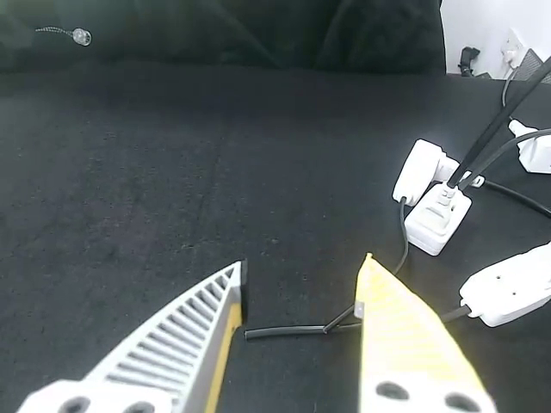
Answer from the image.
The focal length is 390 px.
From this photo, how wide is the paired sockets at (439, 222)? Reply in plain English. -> It measures about 3.0 centimetres.
